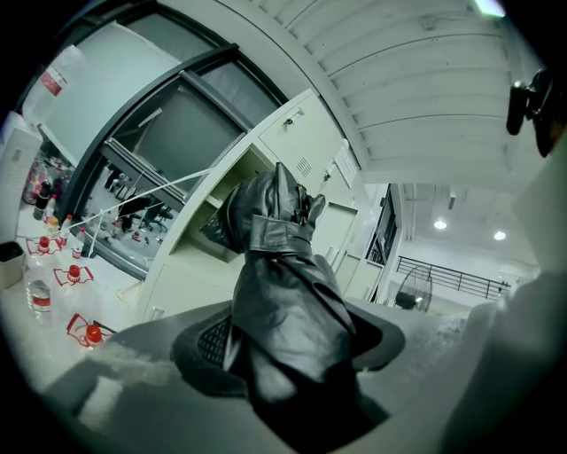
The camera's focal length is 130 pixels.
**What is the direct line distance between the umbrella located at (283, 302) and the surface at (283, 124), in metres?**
0.557 m

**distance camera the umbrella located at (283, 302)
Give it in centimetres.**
7.6 cm

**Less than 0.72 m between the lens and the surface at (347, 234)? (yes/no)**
yes

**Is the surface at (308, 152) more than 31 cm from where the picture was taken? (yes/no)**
yes

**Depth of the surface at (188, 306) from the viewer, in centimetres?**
32.7 cm

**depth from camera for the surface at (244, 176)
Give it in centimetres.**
71.2 cm

